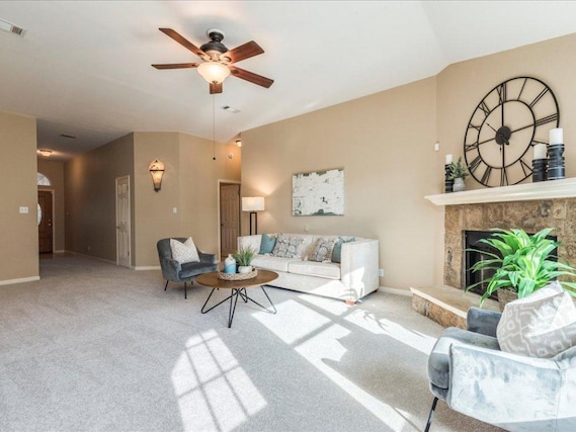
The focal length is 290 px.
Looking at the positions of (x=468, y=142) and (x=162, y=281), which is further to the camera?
(x=162, y=281)

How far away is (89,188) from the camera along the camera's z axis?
7.76 m

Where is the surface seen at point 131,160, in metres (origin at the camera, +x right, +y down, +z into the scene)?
(-3.40, -1.21, 6.23)

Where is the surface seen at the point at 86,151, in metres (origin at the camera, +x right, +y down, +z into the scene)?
(-5.44, -1.75, 7.74)

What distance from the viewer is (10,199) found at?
4944 millimetres

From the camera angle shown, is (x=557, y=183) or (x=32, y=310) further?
(x=32, y=310)

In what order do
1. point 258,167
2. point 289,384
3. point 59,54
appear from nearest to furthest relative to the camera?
1. point 289,384
2. point 59,54
3. point 258,167

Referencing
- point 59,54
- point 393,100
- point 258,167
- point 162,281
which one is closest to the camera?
point 59,54

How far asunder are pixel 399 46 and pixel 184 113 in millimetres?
3685

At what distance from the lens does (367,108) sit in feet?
14.5

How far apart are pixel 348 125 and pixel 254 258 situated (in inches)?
103

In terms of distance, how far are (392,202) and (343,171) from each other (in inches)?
37.0

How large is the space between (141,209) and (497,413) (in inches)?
253

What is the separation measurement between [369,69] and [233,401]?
3771mm

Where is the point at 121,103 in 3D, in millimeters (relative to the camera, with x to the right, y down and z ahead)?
(-2687, -1818, 4650)

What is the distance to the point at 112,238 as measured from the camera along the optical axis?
6854 millimetres

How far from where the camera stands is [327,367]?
7.13 feet

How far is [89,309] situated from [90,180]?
18.0 ft

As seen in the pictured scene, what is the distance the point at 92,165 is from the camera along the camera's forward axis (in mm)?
7611

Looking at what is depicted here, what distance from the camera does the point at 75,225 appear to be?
8438mm

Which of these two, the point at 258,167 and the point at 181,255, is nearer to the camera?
the point at 181,255

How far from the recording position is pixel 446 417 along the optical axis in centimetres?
166

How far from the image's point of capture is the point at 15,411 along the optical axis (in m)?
1.70
